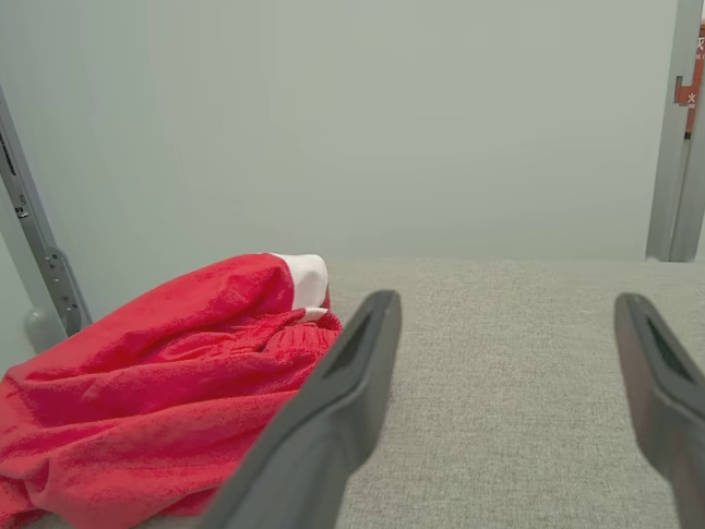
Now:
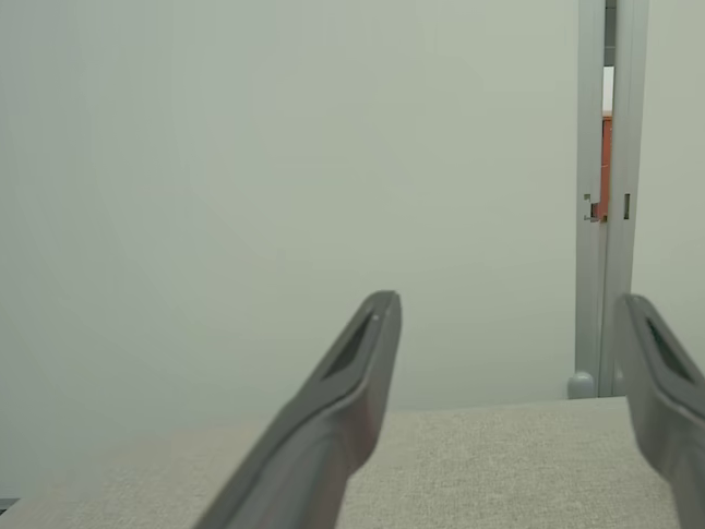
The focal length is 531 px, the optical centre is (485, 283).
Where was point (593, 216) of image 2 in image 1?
[680, 101]
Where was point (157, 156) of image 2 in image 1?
[271, 16]
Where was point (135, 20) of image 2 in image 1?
out of view
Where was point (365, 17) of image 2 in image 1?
out of view
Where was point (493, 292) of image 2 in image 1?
[574, 172]
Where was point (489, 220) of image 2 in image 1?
[578, 98]
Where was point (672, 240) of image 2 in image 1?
out of view
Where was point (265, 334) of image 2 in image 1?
[359, 196]
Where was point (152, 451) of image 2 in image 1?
hidden
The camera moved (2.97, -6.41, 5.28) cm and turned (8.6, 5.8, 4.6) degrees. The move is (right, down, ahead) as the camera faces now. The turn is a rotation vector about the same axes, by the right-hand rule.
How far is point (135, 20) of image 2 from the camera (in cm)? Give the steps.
In image 1: out of view, so can't triangulate
Depth ≈ 59.6 cm
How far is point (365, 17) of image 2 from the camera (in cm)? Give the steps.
In image 1: out of view, so can't triangulate
Depth ≈ 61.1 cm
